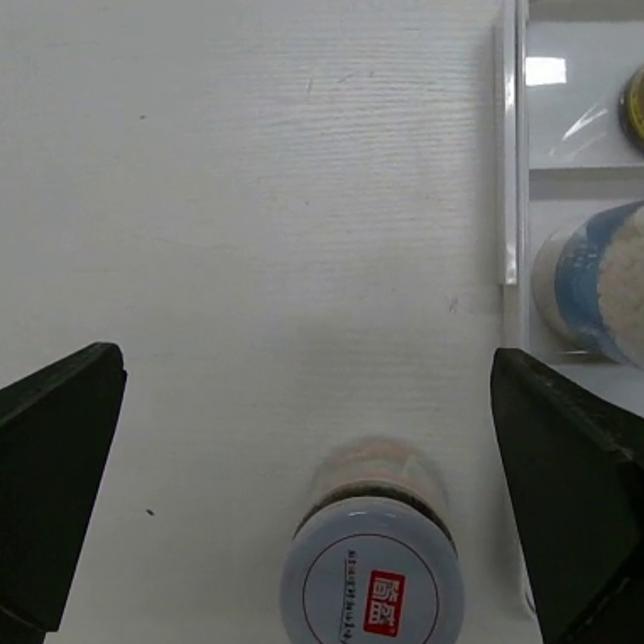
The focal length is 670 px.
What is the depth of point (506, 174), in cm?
26.3
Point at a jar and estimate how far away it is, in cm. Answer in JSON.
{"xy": [371, 585], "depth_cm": 21.4}
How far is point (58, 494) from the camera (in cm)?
11.7
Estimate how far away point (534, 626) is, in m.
0.30
